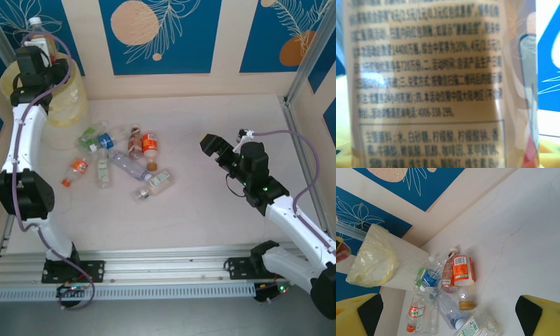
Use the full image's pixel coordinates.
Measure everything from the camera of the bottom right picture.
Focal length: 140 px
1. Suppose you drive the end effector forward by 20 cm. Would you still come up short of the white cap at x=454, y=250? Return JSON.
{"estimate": true}
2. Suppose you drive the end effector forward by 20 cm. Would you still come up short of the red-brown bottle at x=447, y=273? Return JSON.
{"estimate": true}
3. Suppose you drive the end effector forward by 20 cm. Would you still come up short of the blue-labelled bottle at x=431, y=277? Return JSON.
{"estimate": true}
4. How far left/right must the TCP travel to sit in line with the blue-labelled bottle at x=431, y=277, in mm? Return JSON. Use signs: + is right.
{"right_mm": -66}
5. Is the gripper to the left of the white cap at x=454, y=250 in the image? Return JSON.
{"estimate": true}
